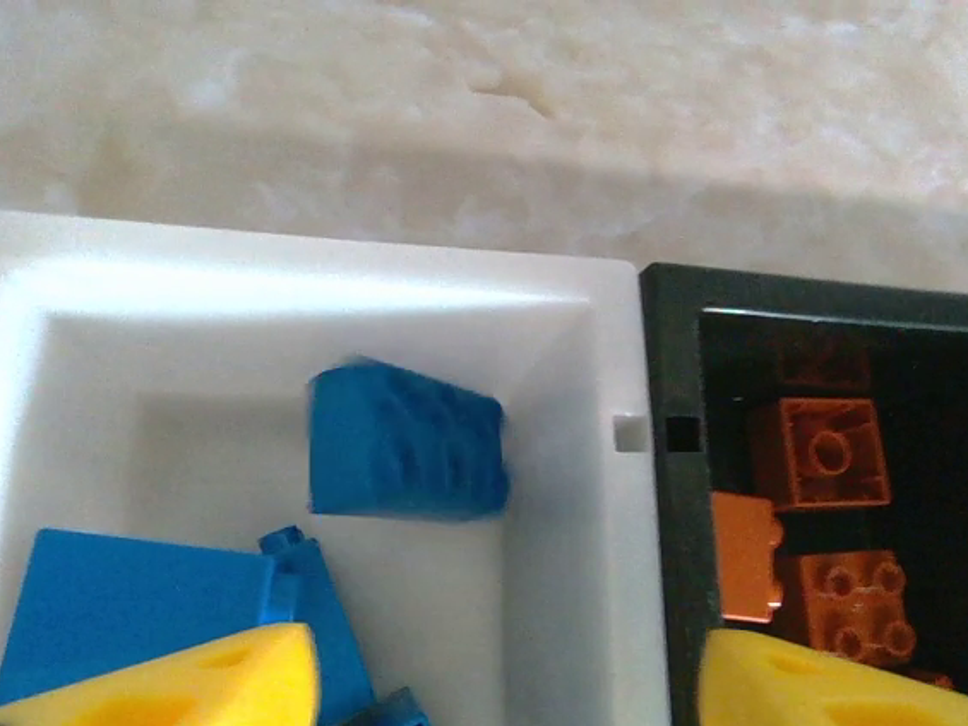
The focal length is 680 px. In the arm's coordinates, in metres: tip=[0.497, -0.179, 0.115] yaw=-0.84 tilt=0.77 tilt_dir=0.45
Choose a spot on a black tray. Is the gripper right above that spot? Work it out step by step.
Black tray: at (672, 514)
Spot straight below the gripper: (416, 635)
Error right in the picture ≈ 0.033 m
Error up in the picture ≈ 0.024 m
Picture right, in the arm's axes = (cos(yaw), sin(yaw)) = (cos(-0.84), sin(-0.84)) = (0.667, -0.745)
Picture up, in the arm's axes = (-sin(yaw), cos(yaw)) = (0.745, 0.667)
Move = error right · picture right + error up · picture up = 0.033 · (0.667, -0.745) + 0.024 · (0.745, 0.667) = (0.040, -0.009) m
Goal = tip + move = (0.497, -0.179) + (0.040, -0.009) = (0.537, -0.188) m
Length of the move = √(0.040² + (-0.009)²) = 0.041 m
Lined up (within 0.02 m)? 0.041 ≥ 0.02, so no
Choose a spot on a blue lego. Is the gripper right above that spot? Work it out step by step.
Blue lego: at (408, 442)
Spot straight below the gripper: (416, 635)
Error right in the picture ≈ -0.009 m
Error up in the picture ≈ 0.043 m
Picture right, in the arm's axes = (cos(yaw), sin(yaw)) = (cos(-0.84), sin(-0.84)) = (0.667, -0.745)
Picture up, in the arm's axes = (-sin(yaw), cos(yaw)) = (0.745, 0.667)
Move = error right · picture right + error up · picture up = -0.009 · (0.667, -0.745) + 0.043 · (0.745, 0.667) = (0.026, 0.035) m
Goal = tip + move = (0.497, -0.179) + (0.026, 0.035) = (0.523, -0.144) m
Length of the move = √(0.026² + 0.035²) = 0.044 m
Lined up (within 0.02 m)? 0.044 ≥ 0.02, so no
